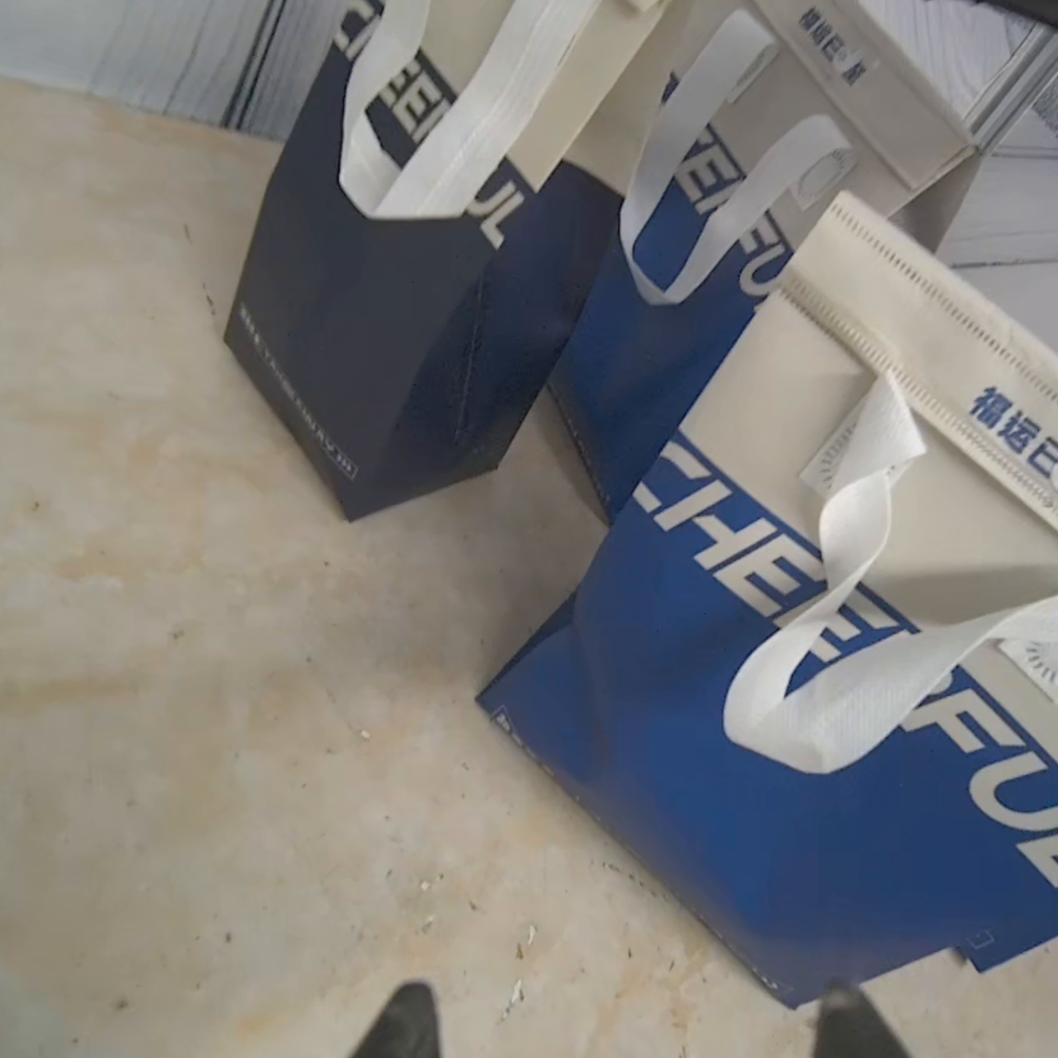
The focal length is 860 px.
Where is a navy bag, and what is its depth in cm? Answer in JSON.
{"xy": [434, 232], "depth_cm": 31.7}
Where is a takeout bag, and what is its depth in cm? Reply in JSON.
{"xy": [790, 110], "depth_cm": 40.6}
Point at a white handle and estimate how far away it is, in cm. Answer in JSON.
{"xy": [816, 732], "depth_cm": 26.2}
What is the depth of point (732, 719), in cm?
27.7
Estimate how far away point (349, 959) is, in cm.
30.1
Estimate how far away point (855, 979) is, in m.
0.347
